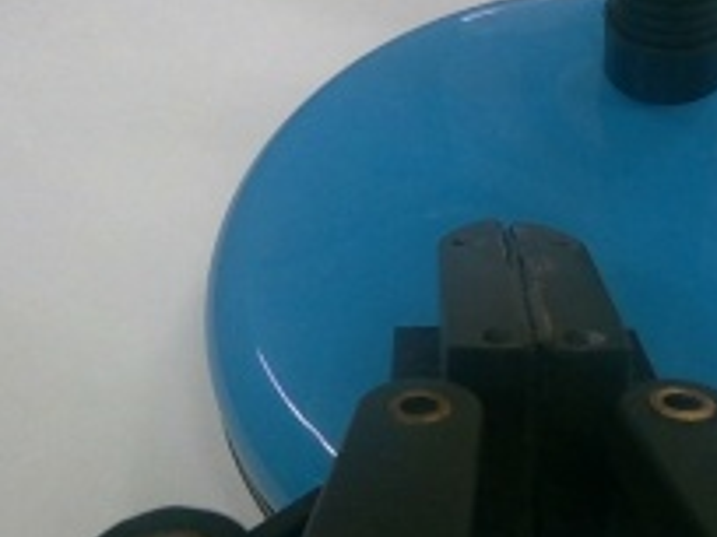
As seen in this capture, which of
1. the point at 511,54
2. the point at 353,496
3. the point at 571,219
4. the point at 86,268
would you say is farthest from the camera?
the point at 86,268

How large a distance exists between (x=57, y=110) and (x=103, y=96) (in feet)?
0.042

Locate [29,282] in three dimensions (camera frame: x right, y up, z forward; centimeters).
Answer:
(-7.3, -0.3, 18.0)

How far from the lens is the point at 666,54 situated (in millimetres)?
135

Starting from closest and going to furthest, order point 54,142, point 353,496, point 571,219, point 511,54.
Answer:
point 353,496, point 571,219, point 511,54, point 54,142

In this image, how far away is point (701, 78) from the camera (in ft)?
0.446

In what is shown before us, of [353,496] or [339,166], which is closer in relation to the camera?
[353,496]

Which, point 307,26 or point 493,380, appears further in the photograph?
point 307,26

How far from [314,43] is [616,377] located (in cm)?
15.6

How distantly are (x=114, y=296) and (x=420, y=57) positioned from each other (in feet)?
0.273

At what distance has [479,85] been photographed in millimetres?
149

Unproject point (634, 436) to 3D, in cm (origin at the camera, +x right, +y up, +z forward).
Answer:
(2.5, -1.5, 6.7)

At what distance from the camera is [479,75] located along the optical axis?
5.94 inches

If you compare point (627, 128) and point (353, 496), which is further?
point (627, 128)

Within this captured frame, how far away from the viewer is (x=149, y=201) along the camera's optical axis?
0.187 meters

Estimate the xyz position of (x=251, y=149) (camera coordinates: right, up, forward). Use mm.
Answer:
(-25, 29, 190)

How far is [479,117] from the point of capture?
14.3 centimetres

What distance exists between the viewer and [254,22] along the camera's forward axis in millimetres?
221

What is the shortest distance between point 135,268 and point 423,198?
0.073 metres

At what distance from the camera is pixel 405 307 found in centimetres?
12.4

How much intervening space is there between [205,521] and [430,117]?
10.0 centimetres

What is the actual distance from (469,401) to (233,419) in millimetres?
64

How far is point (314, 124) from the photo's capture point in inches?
6.12
